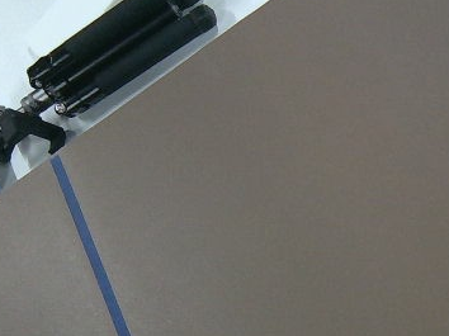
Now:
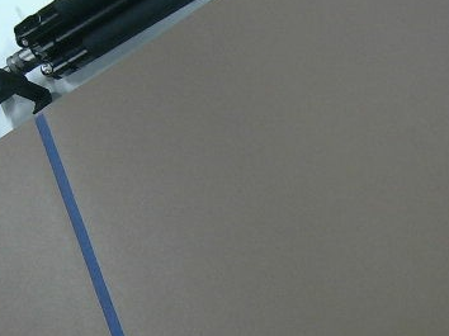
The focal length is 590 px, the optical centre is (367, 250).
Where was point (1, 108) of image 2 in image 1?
[18, 148]
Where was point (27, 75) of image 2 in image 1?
[41, 115]
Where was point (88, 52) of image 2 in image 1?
[99, 90]
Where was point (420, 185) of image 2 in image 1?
[432, 213]
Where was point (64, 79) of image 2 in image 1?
[77, 117]
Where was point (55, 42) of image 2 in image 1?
[67, 81]
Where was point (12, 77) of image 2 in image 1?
[26, 118]
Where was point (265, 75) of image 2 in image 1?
[274, 109]
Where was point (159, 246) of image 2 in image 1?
[176, 283]
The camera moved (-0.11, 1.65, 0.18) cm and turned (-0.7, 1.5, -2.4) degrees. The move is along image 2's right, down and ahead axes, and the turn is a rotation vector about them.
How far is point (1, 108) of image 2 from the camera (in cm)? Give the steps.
In image 1: (18, 148)
Lens distortion: small
Without the rotation = (18, 148) rotated by (0.7, -1.5, 2.4) degrees = (1, 124)
Disparity in y = 124 - 108 = 16 px
Pixels from centre = 124 - 250 = -126 px
Depth = (focal length · move down - pixels from centre · move ahead) / disparity = (590 · 1.65 - (-126) · 0.18) / 16 = (973.5 - (-22.68)) / 16 = 996.18 / 16 = 62.3 cm
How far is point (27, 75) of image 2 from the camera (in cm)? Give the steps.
In image 1: (41, 115)
Lens distortion: small
Without the rotation = (41, 115) rotated by (0.7, -1.5, 2.4) degrees = (26, 91)
Disparity in y = 91 - 75 = 16 px
Pixels from centre = 91 - 250 = -159 px
Depth = (focal length · move down - pixels from centre · move ahead) / disparity = (590 · 1.65 - (-159) · 0.18) / 16 = (973.5 - (-28.62)) / 16 = 1002.12 / 16 = 62.6 cm
